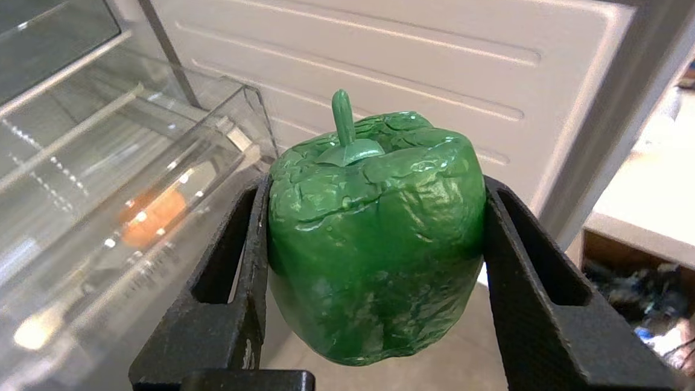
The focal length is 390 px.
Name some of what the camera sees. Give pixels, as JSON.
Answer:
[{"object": "pulled-out clear fridge drawer", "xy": [75, 271]}]

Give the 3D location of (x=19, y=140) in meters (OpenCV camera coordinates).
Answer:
(-0.421, -0.071, 0.490)

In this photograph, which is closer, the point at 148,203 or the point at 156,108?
the point at 148,203

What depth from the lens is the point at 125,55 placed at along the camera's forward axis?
1.799 feet

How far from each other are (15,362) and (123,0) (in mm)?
437

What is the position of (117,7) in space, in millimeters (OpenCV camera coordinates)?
(-302, -246, 504)

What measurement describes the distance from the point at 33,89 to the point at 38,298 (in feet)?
0.912

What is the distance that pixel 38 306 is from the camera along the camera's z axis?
0.339m

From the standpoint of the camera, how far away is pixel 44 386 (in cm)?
35.6

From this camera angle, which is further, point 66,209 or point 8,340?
point 66,209

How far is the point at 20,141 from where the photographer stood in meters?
0.493

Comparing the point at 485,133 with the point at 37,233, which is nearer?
the point at 485,133

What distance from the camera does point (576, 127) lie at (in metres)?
0.287

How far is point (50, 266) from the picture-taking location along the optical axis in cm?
34.0

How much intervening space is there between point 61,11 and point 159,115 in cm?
20.6

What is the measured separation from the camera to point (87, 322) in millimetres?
380

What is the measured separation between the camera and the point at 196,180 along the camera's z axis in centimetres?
45.4

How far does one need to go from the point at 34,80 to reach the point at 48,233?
0.729ft
